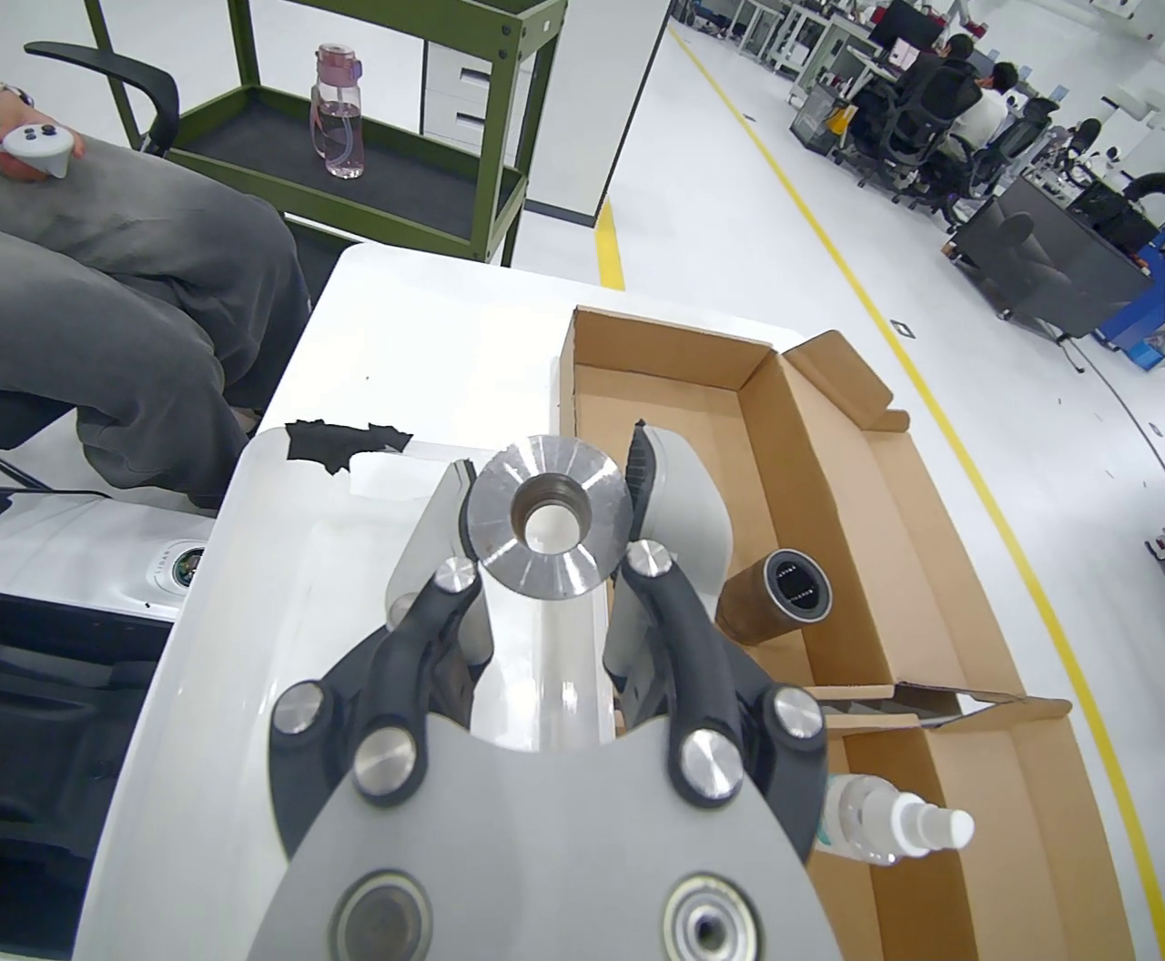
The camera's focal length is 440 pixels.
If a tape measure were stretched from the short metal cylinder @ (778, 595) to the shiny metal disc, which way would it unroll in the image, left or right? left
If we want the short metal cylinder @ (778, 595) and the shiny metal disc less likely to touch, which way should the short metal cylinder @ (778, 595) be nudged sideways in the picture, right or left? right
